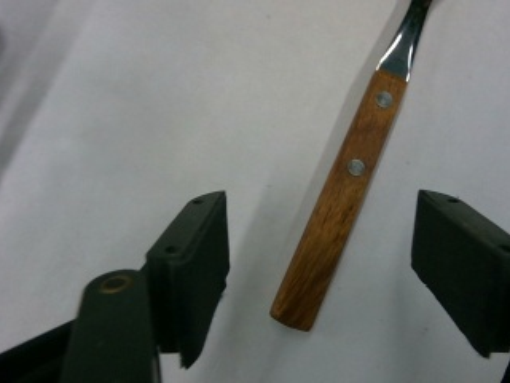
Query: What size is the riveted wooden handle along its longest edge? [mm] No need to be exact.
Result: 104 millimetres
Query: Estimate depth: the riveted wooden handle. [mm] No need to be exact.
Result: 128 millimetres
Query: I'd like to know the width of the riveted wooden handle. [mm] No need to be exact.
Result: 16 millimetres
